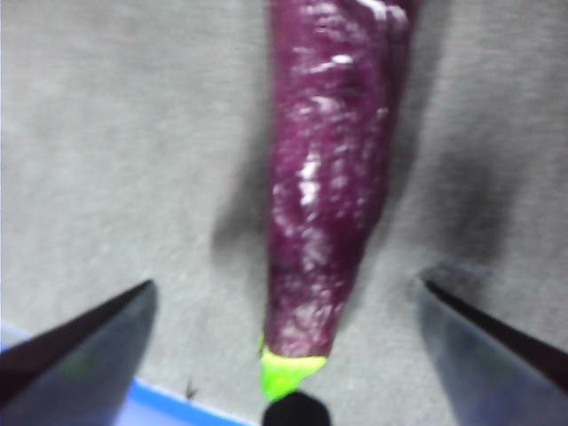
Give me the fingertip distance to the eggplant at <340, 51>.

Around 0.077 meters to the eggplant at <340, 51>.

